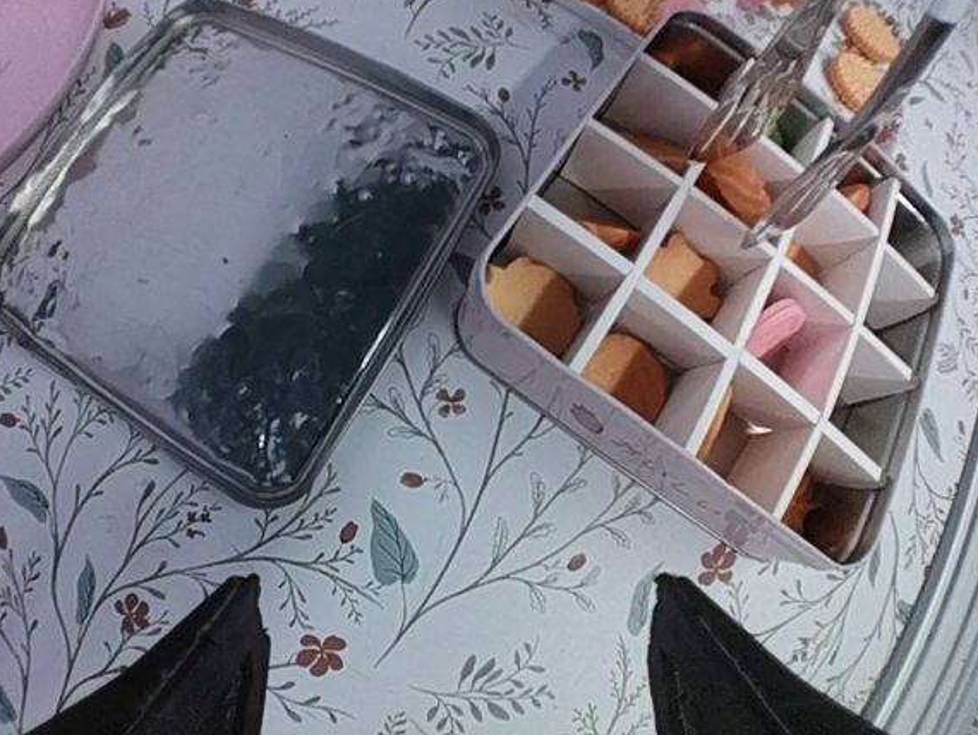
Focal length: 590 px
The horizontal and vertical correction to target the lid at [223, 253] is 9 cm to the left and 1 cm up.
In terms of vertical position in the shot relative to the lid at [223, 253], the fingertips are further down.
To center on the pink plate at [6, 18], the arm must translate left.
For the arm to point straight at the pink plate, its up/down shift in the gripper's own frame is 14 cm up.
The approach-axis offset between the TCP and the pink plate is 23 cm.
